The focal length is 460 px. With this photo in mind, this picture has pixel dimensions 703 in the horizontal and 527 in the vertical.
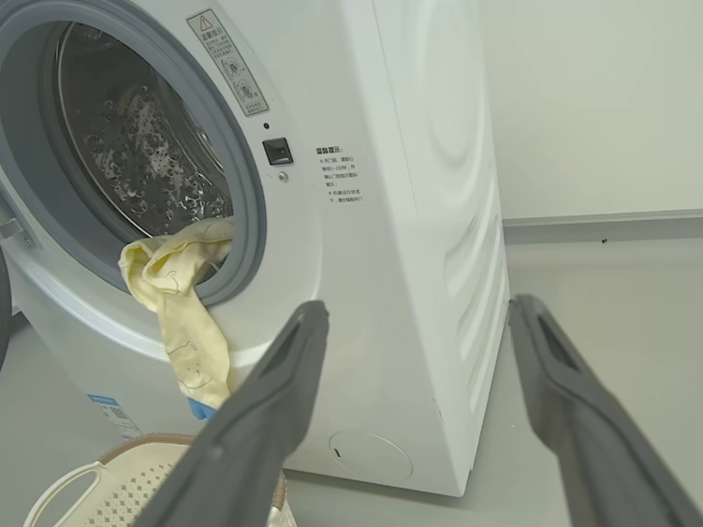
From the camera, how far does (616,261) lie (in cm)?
92.8

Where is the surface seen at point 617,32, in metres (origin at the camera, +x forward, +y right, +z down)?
(0.759, 0.483, -0.425)

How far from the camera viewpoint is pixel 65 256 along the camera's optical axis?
2.059 ft

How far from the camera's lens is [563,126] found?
0.874 meters

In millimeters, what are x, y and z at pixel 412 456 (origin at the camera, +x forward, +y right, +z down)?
(546, 73, 229)

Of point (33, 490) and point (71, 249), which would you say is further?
point (33, 490)

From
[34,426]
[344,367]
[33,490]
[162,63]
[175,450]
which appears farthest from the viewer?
[34,426]

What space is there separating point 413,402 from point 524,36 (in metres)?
0.713

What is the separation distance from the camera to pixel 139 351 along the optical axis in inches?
25.38

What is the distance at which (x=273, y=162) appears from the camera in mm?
414

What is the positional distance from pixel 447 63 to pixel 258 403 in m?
0.484

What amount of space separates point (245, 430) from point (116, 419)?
33.08 inches

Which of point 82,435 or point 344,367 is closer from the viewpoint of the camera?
point 344,367

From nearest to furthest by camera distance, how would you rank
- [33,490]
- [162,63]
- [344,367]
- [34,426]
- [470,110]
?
[162,63] → [344,367] → [470,110] → [33,490] → [34,426]

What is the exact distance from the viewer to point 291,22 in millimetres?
323

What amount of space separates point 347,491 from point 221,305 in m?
0.320

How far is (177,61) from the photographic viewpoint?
15.50 inches

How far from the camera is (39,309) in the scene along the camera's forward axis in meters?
0.687

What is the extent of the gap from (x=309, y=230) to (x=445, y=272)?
0.159 m

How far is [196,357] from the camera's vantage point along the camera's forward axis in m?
0.594

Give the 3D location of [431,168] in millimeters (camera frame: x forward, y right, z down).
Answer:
(448, 79, -94)

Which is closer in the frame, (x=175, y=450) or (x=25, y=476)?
(x=175, y=450)

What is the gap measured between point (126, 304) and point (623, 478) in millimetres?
657
